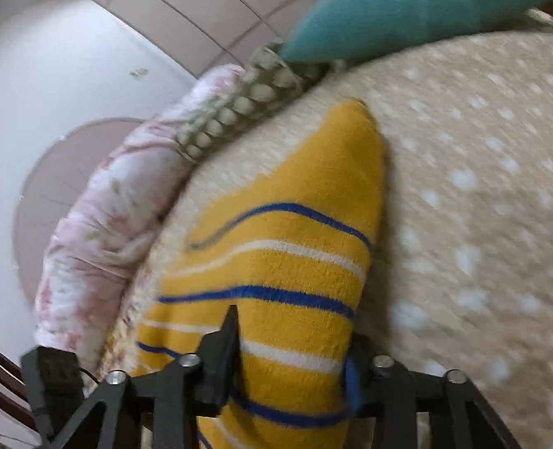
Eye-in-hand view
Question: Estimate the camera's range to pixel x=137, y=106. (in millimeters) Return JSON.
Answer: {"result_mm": 1608}

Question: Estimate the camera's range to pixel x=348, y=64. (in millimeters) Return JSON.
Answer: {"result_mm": 356}

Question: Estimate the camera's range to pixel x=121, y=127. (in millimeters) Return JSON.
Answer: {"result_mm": 1440}

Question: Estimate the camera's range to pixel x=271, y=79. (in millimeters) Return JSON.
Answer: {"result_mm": 387}

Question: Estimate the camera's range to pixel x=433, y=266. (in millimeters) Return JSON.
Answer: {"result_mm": 121}

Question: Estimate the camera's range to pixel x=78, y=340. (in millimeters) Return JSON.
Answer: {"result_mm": 440}

